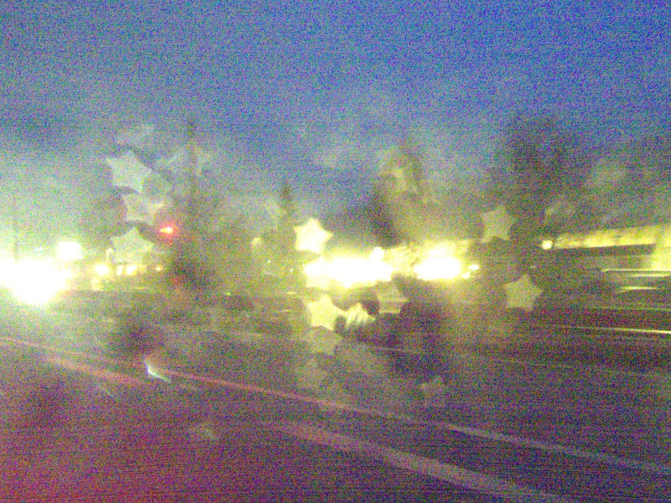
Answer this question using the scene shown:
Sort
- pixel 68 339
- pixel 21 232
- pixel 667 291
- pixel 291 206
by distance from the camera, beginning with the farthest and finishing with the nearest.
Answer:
pixel 291 206, pixel 21 232, pixel 667 291, pixel 68 339

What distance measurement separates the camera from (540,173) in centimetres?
4905

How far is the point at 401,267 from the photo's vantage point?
4039 cm

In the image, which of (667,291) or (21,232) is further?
(21,232)

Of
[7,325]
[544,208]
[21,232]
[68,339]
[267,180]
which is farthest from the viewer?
[21,232]

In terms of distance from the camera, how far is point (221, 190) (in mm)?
28317

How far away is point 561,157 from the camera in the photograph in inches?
1935

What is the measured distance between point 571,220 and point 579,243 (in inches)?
108

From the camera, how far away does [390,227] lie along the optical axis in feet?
156

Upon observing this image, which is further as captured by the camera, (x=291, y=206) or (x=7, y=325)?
(x=291, y=206)

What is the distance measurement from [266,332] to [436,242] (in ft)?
134

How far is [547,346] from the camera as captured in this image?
27.2ft

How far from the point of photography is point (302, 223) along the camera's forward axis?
6535 cm

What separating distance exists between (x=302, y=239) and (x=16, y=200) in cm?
3246

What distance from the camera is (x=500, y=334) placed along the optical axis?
9.13 meters

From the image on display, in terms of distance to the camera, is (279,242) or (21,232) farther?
(279,242)

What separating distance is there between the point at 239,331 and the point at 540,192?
42681mm

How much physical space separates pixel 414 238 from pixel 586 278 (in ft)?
69.7

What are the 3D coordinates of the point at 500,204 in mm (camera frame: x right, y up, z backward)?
(16598, 4614, -47652)

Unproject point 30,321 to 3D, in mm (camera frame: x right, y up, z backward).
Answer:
(-9907, -2200, -15918)

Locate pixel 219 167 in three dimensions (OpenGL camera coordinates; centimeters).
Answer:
(-67, 48, -283)

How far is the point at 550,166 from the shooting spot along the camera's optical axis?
4879 centimetres

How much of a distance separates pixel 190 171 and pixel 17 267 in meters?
36.4
